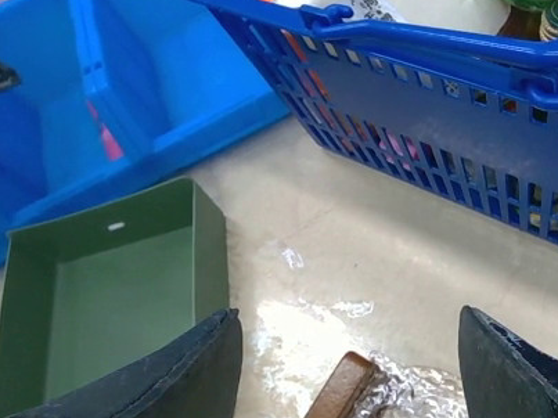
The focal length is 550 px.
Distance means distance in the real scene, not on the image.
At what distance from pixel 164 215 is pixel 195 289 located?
11.1 centimetres

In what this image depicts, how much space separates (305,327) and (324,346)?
0.024 m

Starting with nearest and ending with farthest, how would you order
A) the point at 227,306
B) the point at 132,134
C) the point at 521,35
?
the point at 521,35
the point at 227,306
the point at 132,134

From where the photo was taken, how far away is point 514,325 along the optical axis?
368 millimetres

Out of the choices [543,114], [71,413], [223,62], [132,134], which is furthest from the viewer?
[223,62]

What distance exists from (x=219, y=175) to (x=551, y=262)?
0.314 metres

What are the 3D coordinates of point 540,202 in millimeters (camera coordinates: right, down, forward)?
(174, -5, 346)

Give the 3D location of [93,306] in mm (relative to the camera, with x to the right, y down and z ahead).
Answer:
(-170, 91, 522)

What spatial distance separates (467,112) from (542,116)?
4.4 centimetres

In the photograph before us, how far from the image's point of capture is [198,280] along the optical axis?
1.408 feet

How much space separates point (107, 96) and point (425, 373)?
1.135ft

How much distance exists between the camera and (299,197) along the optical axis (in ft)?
1.628

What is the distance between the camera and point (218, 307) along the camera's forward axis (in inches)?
17.48

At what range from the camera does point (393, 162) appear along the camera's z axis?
43.0 cm

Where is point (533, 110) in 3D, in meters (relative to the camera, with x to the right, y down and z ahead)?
(0.125, -0.049, 0.257)

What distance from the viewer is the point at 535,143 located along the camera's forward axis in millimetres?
275

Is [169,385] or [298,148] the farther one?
[298,148]

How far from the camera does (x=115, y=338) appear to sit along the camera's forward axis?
0.494 metres

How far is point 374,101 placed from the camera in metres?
0.351

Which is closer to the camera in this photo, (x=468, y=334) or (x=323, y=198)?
(x=468, y=334)

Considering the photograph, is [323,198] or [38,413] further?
[323,198]

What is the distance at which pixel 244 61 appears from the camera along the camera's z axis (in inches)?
23.94

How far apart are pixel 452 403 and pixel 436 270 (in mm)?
103
